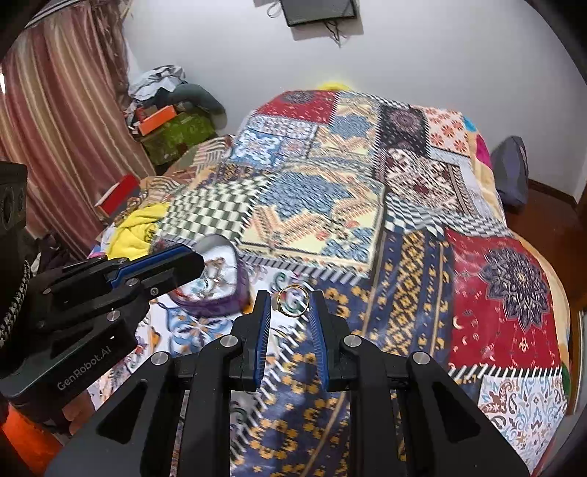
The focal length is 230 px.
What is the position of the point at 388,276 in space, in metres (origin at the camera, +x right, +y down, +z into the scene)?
(0.103, 0.034, 0.211)

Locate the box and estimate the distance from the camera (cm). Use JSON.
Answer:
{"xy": [235, 297], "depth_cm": 23.1}

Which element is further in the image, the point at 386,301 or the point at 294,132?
the point at 294,132

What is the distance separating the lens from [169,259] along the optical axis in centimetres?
12.1

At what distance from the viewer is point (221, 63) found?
1.182 metres

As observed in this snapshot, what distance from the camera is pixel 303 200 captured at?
29.7 centimetres

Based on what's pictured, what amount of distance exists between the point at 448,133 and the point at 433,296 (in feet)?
1.766

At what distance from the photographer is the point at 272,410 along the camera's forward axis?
163 mm

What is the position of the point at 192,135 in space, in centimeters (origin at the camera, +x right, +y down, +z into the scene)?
(-70.7, -80.2, 145.9)

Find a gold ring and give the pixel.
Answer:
[292, 300]

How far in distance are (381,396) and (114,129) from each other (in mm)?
2099

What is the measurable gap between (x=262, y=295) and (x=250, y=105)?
1.691 metres

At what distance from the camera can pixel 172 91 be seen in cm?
117.8

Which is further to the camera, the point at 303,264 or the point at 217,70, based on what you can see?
the point at 217,70

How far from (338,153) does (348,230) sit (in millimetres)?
334

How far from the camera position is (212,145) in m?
1.033

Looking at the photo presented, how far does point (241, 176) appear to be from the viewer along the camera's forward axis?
0.541m

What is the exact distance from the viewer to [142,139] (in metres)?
1.381

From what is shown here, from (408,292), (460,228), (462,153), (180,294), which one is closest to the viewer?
(408,292)
